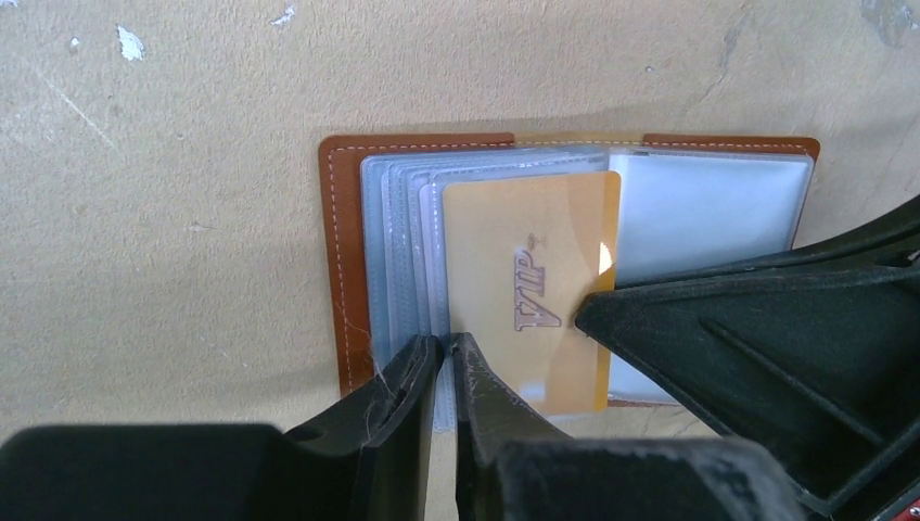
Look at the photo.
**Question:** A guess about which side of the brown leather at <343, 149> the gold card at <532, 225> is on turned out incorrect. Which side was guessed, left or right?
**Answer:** left

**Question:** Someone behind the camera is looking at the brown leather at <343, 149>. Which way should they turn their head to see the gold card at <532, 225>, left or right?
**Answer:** right

